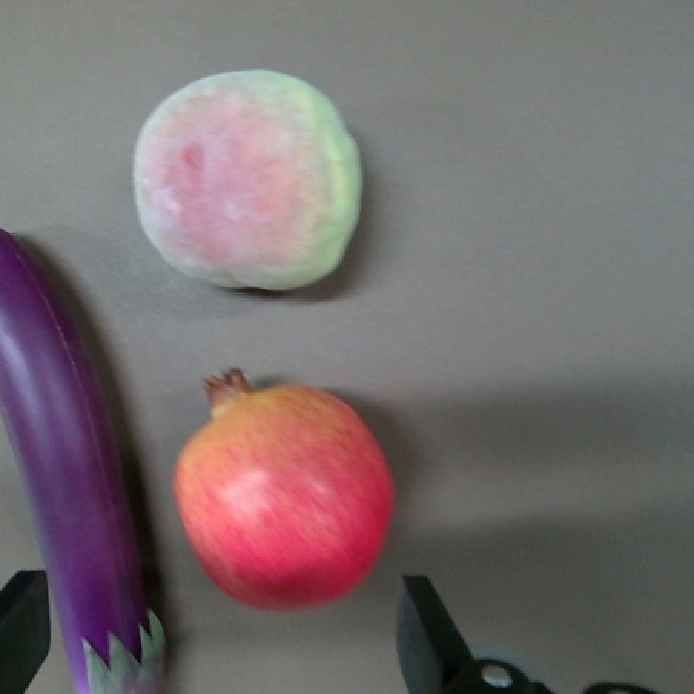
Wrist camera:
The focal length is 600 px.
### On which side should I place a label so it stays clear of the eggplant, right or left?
right

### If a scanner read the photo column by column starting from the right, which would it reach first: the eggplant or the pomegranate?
the pomegranate

